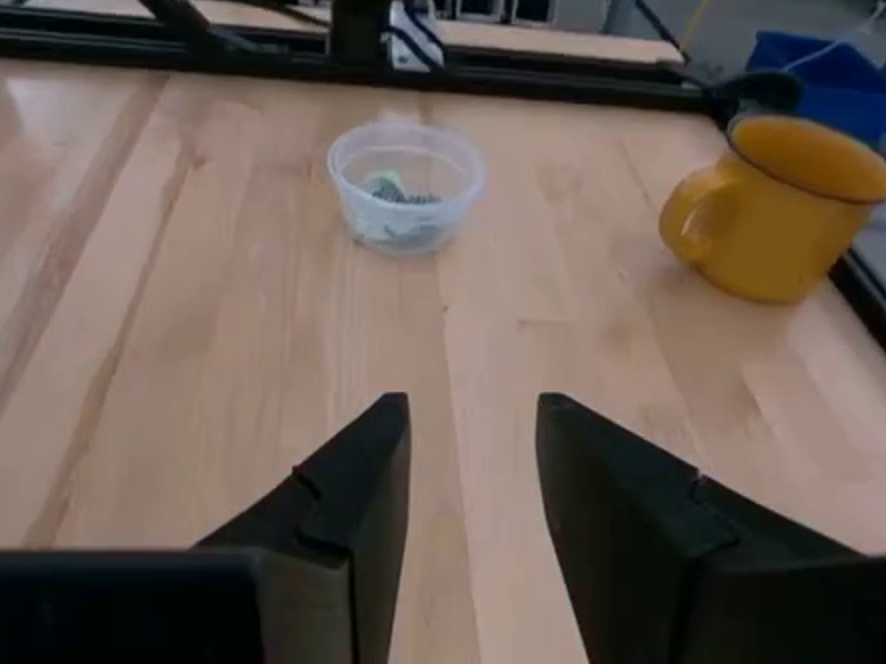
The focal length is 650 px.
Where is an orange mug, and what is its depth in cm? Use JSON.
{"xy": [775, 205], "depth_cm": 40.1}
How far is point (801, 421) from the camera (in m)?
0.38
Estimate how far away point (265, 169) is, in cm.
50.7
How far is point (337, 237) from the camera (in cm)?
45.6
